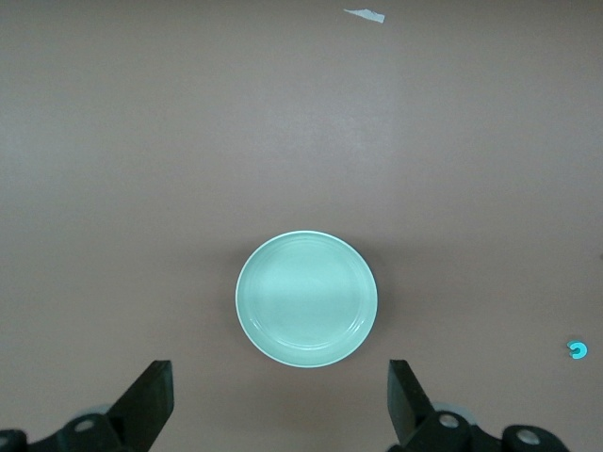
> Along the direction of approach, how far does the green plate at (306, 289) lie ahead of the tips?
355 mm forward.
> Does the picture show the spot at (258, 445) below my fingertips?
Yes.
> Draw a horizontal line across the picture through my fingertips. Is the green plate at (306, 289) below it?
No.
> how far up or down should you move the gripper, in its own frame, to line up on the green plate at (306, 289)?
The gripper should go 54 mm down.
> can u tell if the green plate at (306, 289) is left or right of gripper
From what I can see, right.
